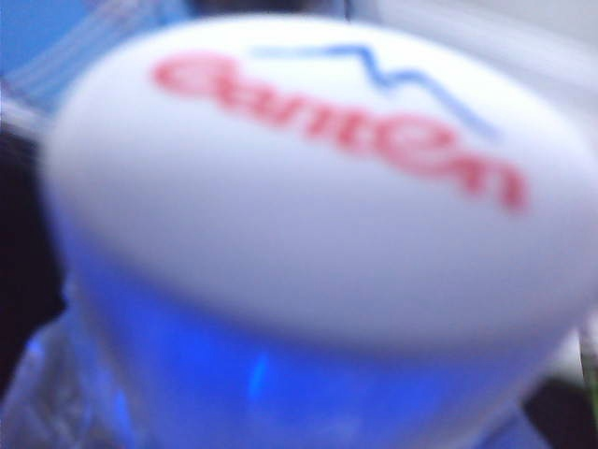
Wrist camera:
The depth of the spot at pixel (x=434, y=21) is 0.399 metres.
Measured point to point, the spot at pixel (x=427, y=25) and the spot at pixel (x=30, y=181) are 0.354 metres apart.
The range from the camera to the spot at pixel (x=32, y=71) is 0.295 metres.
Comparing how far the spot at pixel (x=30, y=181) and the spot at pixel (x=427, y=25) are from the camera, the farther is the spot at pixel (x=427, y=25).
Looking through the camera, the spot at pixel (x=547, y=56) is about 0.390 metres away.
